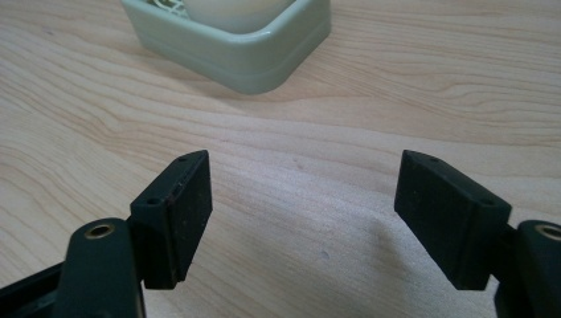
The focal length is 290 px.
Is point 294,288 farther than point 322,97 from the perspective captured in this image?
No

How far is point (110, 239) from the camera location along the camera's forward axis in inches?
2.41

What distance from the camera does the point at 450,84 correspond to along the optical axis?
0.151 metres

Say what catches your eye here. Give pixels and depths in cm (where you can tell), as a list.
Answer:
- soap [232,11]
- dish [252,53]: 14.3 cm

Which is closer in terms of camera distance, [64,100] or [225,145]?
[225,145]

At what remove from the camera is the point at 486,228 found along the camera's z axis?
0.066 m

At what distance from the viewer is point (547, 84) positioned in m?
0.144

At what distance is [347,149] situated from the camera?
13.7 centimetres

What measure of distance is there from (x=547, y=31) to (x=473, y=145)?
10.0cm

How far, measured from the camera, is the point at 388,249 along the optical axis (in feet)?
0.363

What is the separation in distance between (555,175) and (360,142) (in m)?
0.079

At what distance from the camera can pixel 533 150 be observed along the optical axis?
0.413 ft

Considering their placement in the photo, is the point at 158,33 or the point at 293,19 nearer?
the point at 293,19

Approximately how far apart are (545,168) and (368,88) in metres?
0.085

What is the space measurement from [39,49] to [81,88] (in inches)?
2.89

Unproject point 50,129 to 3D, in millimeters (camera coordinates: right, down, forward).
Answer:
(-134, -17, 167)

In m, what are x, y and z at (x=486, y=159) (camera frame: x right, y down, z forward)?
(0.091, 0.000, 0.126)

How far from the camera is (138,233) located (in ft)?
0.220
